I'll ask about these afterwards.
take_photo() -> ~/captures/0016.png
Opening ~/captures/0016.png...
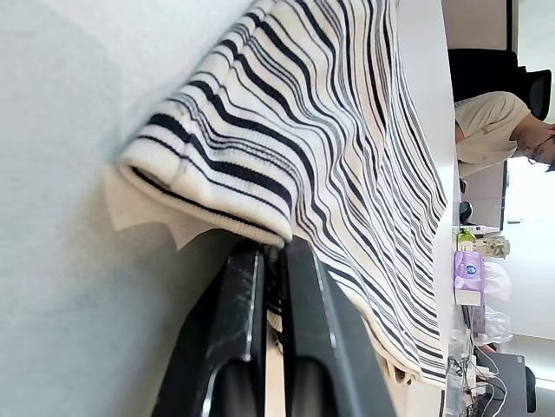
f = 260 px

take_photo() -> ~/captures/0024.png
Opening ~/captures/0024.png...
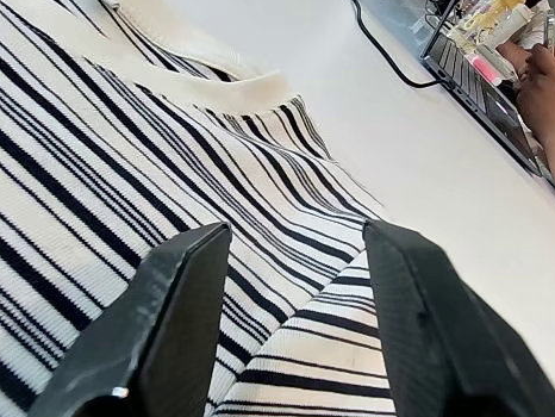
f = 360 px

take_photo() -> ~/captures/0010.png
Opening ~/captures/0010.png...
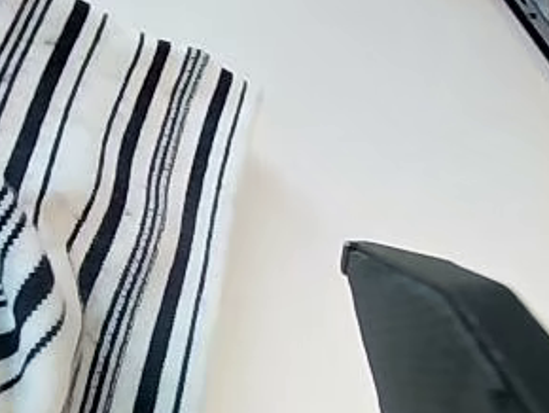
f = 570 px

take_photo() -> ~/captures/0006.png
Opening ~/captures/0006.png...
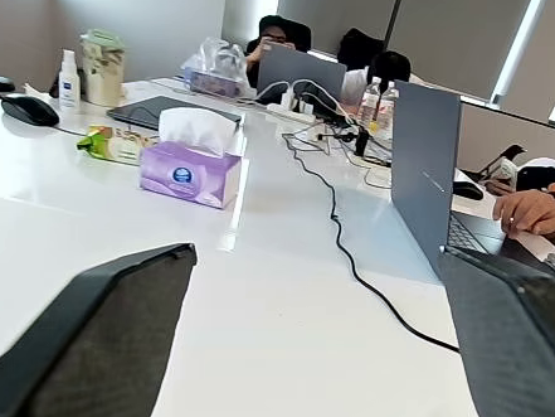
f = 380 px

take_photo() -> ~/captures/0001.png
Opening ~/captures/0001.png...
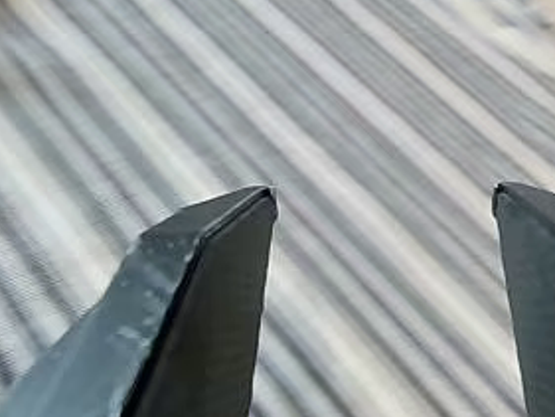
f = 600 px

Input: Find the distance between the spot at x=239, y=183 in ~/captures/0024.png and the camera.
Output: 151 mm
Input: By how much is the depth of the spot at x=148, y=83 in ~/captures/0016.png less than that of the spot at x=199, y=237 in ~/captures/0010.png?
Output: 54 mm
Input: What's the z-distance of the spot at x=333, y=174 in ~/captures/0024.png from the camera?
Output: 198 mm
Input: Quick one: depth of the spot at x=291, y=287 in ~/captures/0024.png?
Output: 134 mm
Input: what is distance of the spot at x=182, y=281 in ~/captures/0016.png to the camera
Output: 78 mm
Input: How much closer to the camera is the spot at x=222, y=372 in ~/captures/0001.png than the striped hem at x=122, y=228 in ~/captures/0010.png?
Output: 33 mm
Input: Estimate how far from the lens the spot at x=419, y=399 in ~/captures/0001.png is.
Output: 156 mm
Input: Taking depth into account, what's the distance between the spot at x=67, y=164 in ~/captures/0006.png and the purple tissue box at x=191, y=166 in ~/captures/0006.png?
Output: 202 mm
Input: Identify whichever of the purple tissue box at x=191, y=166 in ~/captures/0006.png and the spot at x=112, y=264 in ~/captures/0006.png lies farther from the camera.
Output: the purple tissue box at x=191, y=166 in ~/captures/0006.png
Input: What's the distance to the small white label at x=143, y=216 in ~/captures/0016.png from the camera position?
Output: 68 mm
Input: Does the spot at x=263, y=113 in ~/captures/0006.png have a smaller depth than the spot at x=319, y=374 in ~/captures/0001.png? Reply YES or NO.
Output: NO
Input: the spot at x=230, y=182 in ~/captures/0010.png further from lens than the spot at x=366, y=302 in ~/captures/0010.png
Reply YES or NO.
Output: YES
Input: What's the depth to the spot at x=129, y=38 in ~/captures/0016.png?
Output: 69 mm
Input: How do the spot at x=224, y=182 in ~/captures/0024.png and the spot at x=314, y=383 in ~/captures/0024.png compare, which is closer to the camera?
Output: the spot at x=314, y=383 in ~/captures/0024.png
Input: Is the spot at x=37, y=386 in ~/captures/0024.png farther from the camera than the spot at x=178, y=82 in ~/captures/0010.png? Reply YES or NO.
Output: NO
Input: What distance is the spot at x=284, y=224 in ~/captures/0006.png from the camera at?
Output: 562 mm
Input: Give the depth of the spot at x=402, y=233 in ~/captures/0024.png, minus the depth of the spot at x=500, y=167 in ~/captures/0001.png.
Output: -128 mm
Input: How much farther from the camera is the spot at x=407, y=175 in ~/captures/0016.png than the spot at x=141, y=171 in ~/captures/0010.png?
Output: 133 mm
